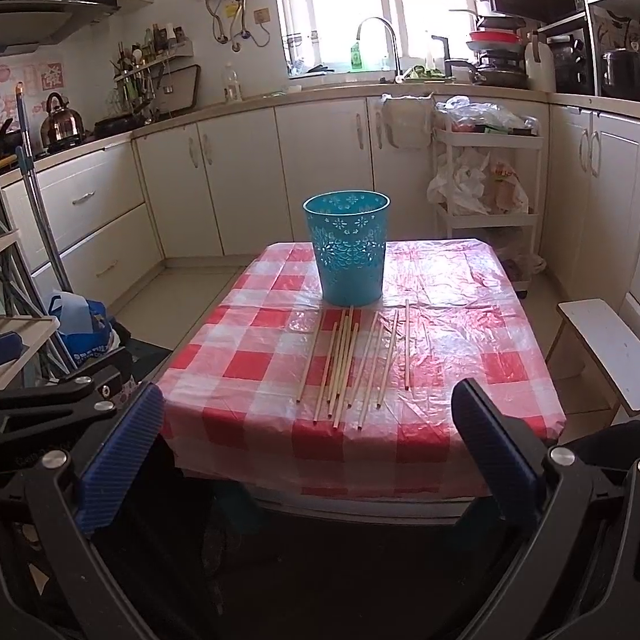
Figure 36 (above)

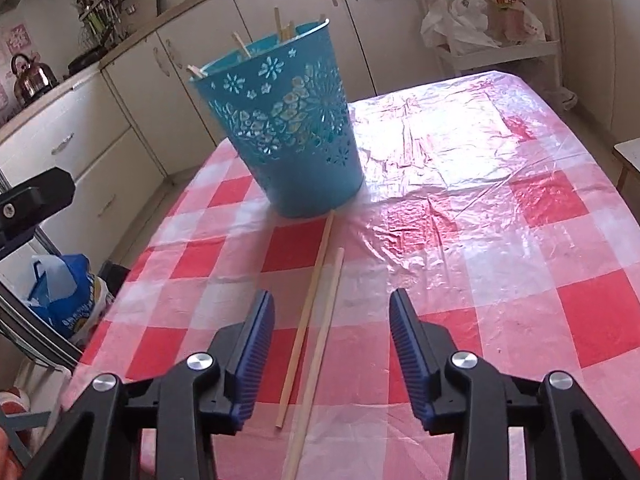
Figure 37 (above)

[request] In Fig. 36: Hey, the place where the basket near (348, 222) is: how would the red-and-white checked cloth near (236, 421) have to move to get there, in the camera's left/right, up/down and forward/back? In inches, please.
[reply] 5 inches right / 9 inches up / 4 inches forward
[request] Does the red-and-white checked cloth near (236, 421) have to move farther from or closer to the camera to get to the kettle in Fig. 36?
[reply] farther
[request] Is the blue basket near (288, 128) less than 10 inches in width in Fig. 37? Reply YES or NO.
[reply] YES
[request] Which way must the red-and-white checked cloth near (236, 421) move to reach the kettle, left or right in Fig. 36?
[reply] left
